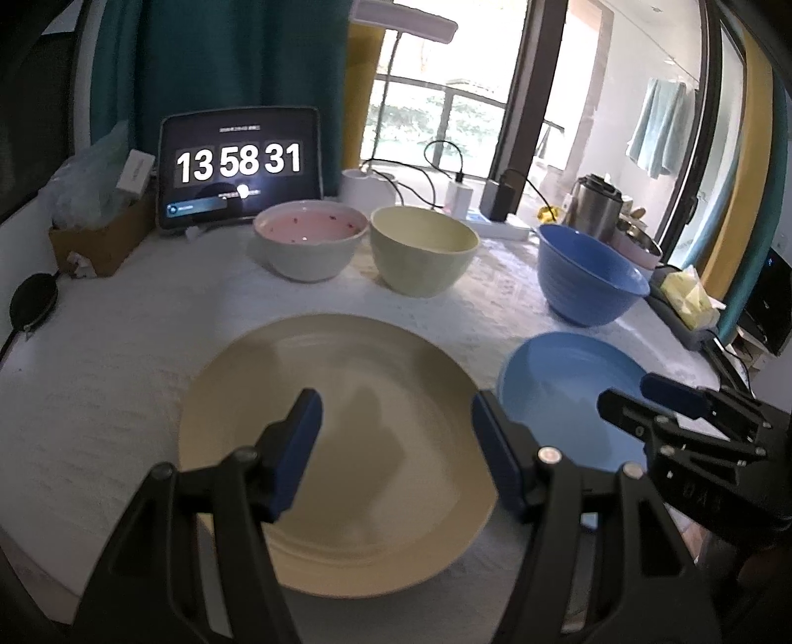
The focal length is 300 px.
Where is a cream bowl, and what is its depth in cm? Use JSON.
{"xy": [421, 253], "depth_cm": 26.5}
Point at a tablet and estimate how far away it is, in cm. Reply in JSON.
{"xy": [240, 166], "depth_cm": 34.9}
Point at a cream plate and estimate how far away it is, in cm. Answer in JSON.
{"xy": [371, 357], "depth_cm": 23.3}
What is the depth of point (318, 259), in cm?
26.9
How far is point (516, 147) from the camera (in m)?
0.55
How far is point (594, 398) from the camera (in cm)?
23.3
